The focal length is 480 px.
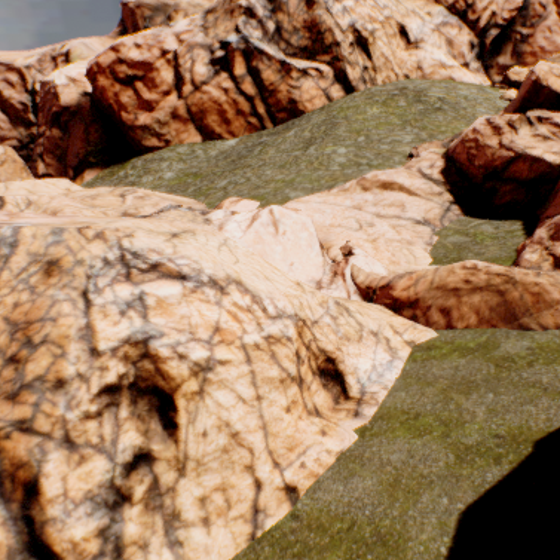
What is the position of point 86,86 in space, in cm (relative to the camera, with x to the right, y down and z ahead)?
(-2154, -2196, 5564)

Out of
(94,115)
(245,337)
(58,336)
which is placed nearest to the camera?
(58,336)

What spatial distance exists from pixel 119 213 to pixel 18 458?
1844cm

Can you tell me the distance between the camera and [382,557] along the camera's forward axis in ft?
25.5

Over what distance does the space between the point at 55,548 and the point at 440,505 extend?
6.20 m

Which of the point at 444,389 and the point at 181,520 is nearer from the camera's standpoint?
the point at 181,520

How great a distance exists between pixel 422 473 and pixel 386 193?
16.7 metres

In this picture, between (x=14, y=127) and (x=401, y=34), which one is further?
(x=14, y=127)

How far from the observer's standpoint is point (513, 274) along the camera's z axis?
13.2 meters

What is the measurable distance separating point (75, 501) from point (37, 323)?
307 centimetres

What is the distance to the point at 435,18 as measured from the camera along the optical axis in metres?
57.1

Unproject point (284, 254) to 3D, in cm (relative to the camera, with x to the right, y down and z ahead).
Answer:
(23, -91, 1680)

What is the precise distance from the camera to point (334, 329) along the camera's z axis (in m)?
12.5

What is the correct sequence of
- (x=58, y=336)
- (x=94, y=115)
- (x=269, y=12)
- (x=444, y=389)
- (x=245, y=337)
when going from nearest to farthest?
(x=58, y=336), (x=245, y=337), (x=444, y=389), (x=269, y=12), (x=94, y=115)

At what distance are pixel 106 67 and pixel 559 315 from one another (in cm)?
4932

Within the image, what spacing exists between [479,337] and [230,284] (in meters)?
6.98

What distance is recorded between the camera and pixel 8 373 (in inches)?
339

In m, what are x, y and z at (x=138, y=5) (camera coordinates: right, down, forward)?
(-18.51, -36.75, 64.46)

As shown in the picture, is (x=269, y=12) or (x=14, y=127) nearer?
(x=269, y=12)

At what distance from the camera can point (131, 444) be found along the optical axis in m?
8.62

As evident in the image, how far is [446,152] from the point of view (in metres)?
25.2

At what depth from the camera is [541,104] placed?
22314 mm

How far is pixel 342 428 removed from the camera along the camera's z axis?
35.6ft
